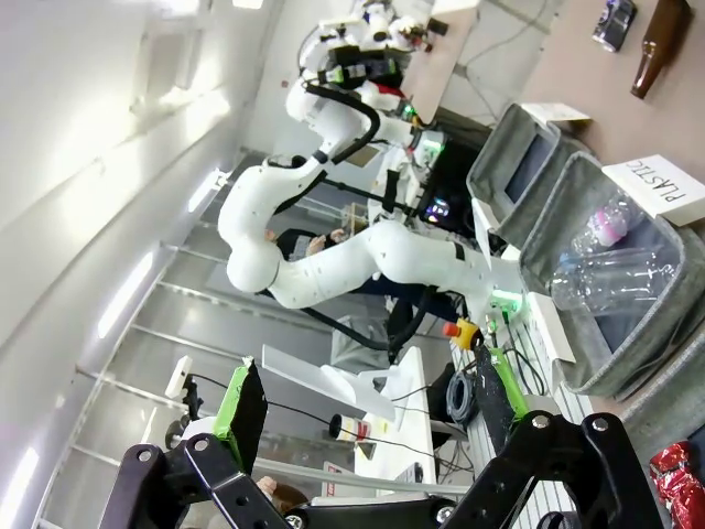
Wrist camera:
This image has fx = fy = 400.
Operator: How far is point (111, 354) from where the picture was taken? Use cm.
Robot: 258.0 cm
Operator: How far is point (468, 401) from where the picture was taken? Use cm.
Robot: 93.3 cm
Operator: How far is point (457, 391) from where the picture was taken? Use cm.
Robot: 102.1 cm
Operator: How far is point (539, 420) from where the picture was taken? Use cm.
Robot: 9.4 cm
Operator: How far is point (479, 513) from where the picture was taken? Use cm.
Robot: 6.9 cm
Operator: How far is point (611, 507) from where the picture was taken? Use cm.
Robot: 6.6 cm
